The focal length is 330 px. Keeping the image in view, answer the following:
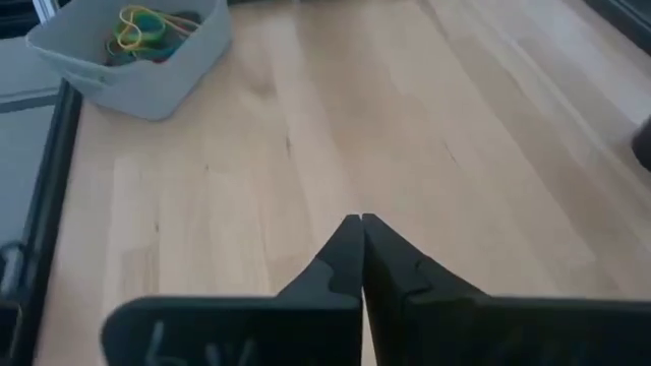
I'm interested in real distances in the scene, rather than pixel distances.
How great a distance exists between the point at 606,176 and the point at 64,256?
20.79 inches

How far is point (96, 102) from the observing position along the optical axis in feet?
1.25

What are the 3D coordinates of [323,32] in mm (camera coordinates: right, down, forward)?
(-2, -212, 463)

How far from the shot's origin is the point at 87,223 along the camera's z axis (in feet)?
1.02

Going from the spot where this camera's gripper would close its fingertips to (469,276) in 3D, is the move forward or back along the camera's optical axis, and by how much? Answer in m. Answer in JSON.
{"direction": "forward", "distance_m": 0.173}

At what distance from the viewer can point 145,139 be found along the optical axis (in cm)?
36.4

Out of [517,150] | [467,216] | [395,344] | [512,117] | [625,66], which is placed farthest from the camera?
[625,66]

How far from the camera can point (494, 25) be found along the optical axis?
18.41 inches

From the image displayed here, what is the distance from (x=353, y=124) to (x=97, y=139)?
286mm

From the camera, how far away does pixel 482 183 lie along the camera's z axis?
331mm

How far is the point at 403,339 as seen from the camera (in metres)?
0.06

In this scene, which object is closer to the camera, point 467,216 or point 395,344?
point 395,344

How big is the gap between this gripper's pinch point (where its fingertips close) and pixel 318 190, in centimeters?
22.0

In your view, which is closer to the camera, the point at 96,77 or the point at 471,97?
the point at 96,77

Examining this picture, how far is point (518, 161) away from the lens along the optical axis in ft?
1.13

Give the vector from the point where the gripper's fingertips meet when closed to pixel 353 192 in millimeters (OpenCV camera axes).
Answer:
(17, -9, 217)

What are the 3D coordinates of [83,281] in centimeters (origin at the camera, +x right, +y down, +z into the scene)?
(-20.9, 8.5, 28.2)

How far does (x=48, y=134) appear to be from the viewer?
1.197 feet

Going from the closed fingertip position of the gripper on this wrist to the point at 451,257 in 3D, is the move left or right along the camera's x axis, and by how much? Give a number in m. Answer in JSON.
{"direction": "right", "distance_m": 0.100}

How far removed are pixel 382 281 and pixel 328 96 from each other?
347 millimetres

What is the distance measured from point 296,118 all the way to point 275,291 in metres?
0.19

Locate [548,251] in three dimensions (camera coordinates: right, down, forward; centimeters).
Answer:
(19.9, 6.2, 29.3)

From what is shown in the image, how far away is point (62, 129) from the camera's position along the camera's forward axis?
36.8 cm

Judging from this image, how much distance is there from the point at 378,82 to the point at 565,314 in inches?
15.74

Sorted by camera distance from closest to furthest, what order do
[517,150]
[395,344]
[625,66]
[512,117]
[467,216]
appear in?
[395,344]
[467,216]
[517,150]
[512,117]
[625,66]

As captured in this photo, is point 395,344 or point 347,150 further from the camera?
point 347,150

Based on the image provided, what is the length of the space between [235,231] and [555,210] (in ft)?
1.00
